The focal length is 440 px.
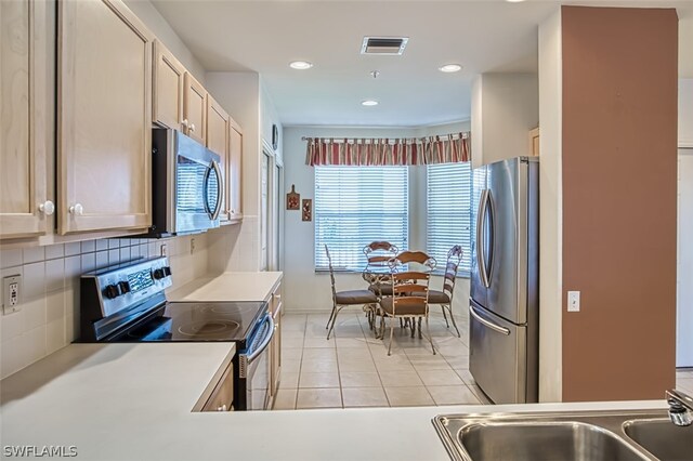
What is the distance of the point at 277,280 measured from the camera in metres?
3.37

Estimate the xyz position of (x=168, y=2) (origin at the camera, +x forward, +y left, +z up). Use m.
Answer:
(2.48, 1.00, 1.28)

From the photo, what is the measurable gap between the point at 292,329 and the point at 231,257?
73.3 inches

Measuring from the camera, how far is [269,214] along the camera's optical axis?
16.9 feet

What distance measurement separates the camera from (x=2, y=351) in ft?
4.36

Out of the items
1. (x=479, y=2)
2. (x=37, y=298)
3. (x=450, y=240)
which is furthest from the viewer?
(x=450, y=240)

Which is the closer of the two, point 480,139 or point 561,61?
point 561,61

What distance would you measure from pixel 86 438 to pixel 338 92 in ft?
12.7

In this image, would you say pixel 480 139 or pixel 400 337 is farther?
pixel 400 337

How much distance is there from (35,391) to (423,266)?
534 cm

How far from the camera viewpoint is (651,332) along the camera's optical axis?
8.21 ft

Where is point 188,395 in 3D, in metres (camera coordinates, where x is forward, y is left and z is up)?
(1.24, 0.44, -0.46)

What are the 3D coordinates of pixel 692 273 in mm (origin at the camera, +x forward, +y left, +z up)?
(3855, -3010, -372)

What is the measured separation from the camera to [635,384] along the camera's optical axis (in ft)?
8.21

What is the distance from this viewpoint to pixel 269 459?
35.9 inches

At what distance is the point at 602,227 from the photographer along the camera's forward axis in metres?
2.48

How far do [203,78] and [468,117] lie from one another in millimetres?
3349

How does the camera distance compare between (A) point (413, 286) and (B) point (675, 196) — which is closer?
(B) point (675, 196)

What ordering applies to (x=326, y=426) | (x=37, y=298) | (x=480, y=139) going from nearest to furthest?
1. (x=326, y=426)
2. (x=37, y=298)
3. (x=480, y=139)

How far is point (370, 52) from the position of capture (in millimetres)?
3205

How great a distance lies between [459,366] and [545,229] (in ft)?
6.08

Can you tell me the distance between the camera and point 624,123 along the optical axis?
2.48 meters

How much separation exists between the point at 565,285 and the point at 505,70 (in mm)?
1992
